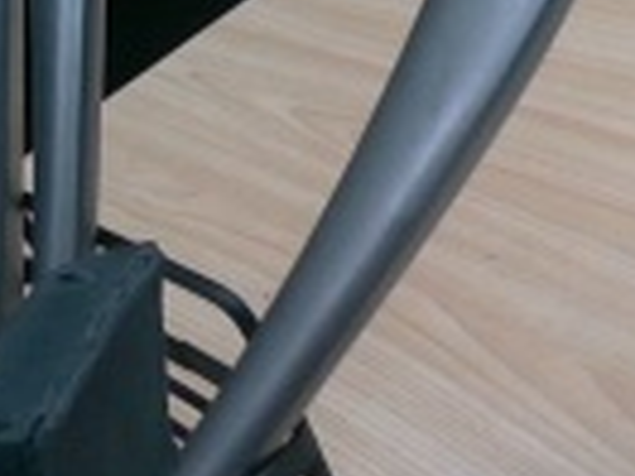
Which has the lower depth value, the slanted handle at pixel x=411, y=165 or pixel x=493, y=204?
the slanted handle at pixel x=411, y=165
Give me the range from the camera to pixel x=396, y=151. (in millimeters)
about 119 mm
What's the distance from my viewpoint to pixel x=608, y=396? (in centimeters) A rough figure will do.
about 29 cm
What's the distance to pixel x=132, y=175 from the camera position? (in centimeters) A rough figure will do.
about 46 cm
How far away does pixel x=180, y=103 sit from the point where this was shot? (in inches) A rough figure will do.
about 19 in
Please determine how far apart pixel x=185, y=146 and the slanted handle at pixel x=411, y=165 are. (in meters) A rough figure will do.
about 0.35 m
